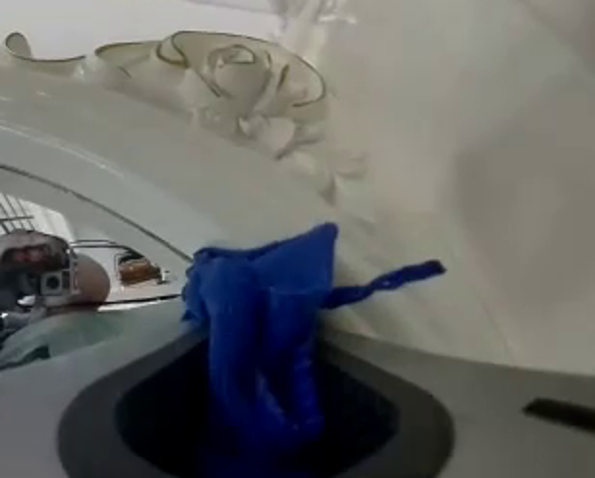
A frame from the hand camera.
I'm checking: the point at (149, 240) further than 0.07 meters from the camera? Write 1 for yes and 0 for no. 1
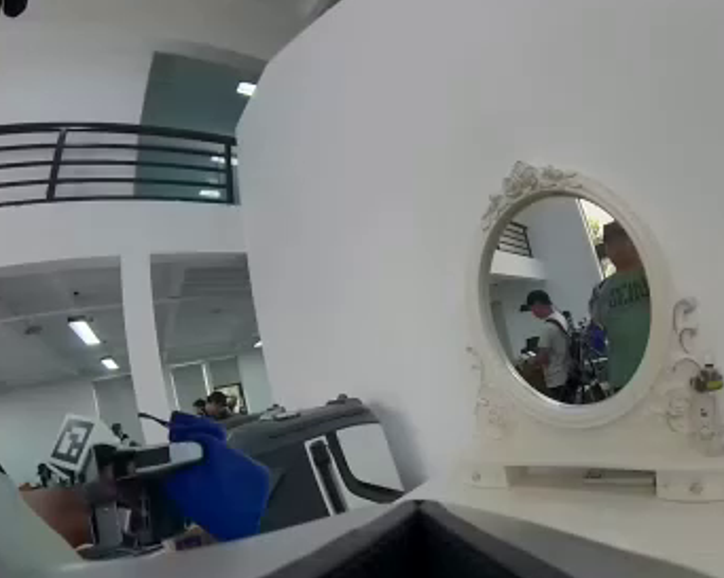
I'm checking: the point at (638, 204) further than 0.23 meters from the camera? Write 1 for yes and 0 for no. 1
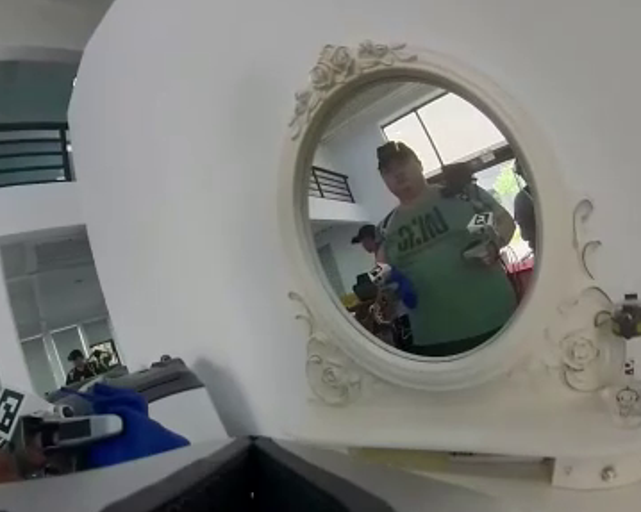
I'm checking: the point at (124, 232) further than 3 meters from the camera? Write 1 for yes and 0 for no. 0
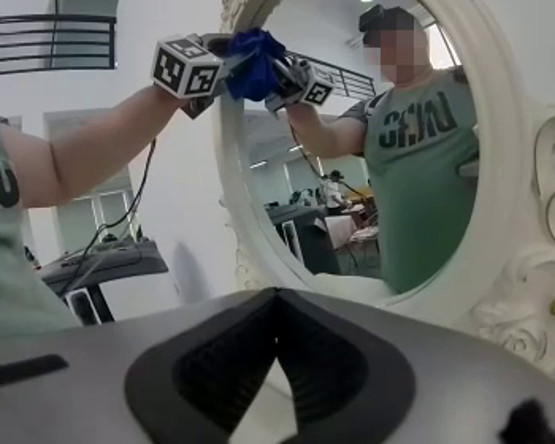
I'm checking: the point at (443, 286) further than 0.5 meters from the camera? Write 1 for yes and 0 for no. 0
